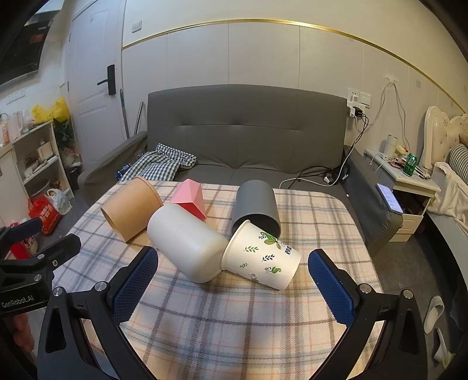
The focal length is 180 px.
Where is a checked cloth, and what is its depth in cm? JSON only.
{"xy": [231, 326], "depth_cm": 16.5}
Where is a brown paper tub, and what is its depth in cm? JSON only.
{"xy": [129, 210], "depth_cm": 24.4}
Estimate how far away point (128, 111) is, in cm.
106.0
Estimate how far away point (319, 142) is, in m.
0.827
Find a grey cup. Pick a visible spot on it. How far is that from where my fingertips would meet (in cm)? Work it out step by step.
Where the fingertips would meet: pixel (235, 246), depth ≈ 12.9 cm
Grey cup: pixel (256, 202), depth ≈ 25.4 cm
Ahead = object depth − fingertip depth = 25.4 − 12.9 = 12.5 cm
Right of the fingertips ≈ 3.0 cm
Down from the fingertips ≈ -2.8 cm
Total distance = √(ahead² + right² + down²) = √(12.5² + 3.0² + (-2.8)²) = 13.2 cm
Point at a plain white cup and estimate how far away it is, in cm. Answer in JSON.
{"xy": [190, 244], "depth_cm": 19.3}
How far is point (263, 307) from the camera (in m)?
0.185
